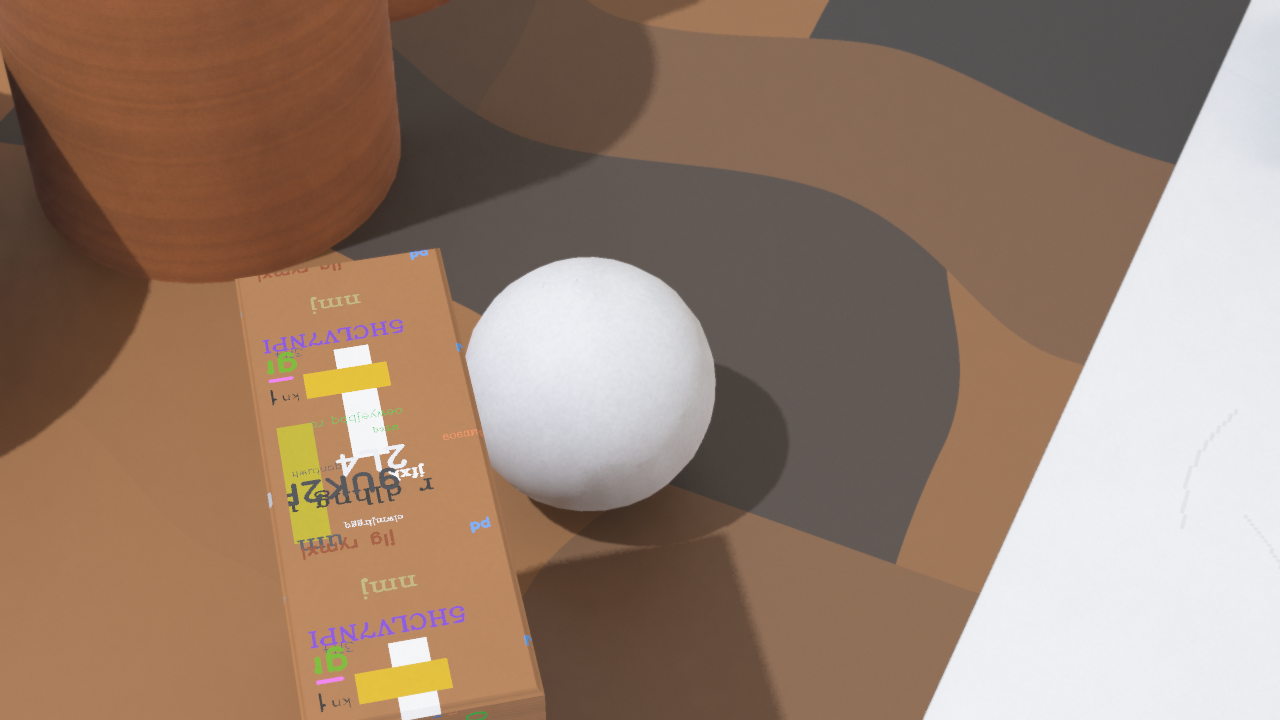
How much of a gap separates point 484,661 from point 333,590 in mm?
22

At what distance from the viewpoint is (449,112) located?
1.609ft

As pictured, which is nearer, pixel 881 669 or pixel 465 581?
pixel 465 581

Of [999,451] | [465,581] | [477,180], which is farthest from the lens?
[477,180]

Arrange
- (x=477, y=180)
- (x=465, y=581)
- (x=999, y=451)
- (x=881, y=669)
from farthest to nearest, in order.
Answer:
(x=477, y=180) > (x=999, y=451) > (x=881, y=669) > (x=465, y=581)

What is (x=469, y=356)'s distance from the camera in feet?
1.326

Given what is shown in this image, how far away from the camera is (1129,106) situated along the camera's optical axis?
19.36 inches

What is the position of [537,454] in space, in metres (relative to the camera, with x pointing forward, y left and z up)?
(0.395, 0.017, -0.015)

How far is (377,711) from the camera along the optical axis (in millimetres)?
289

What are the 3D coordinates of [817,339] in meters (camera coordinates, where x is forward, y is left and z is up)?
(0.448, -0.033, 0.004)

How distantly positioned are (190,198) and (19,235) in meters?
0.045

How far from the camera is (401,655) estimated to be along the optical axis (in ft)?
0.966

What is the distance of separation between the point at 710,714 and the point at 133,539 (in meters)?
0.104

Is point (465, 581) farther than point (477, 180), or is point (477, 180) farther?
point (477, 180)

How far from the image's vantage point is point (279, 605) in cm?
40.6

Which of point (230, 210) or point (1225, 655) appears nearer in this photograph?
point (1225, 655)

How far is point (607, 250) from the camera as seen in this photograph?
0.463 metres

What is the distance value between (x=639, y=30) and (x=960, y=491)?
13.7 cm

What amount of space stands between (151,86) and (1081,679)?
18.7 centimetres

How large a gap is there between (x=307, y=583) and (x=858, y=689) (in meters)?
0.123

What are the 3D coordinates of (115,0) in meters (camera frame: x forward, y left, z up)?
(0.408, 0.088, 0.060)

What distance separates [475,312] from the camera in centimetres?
45.2

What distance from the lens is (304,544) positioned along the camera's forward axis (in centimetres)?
30.6
